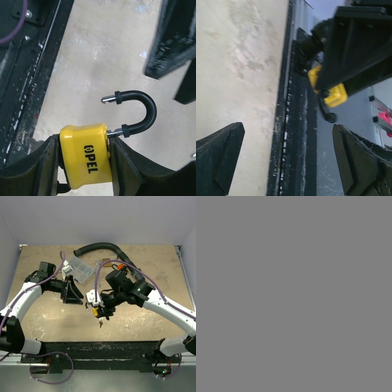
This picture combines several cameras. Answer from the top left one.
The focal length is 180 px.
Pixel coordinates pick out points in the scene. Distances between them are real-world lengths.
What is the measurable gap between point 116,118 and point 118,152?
0.267 metres

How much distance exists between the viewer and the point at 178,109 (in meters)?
0.407

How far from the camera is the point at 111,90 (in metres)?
0.387

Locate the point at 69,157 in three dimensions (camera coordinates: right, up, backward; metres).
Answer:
(-0.021, -0.044, -0.133)

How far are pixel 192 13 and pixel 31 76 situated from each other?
1.015ft

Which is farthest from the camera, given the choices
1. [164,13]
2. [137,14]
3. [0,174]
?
[137,14]

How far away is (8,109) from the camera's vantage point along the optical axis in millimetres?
342

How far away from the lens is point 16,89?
0.350 meters

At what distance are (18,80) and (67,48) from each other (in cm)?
12.0

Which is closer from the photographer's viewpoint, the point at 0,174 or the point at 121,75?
the point at 0,174

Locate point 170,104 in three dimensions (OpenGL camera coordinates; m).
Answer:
(0.159, -0.014, -0.405)

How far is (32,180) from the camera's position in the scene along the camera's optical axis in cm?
7.3

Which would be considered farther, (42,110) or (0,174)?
(42,110)

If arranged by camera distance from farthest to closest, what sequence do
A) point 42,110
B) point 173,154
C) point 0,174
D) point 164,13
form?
point 173,154 → point 42,110 → point 164,13 → point 0,174

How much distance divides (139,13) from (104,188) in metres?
0.389

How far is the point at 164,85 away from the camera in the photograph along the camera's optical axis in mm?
409

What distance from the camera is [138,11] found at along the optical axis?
422 millimetres

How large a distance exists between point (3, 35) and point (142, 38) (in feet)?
0.975

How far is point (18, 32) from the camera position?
36.3 centimetres

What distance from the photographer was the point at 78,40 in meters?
0.389

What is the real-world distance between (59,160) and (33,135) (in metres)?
0.236

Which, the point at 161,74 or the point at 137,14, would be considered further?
the point at 137,14

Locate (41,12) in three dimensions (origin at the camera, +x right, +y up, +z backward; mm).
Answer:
(-118, 180, -375)
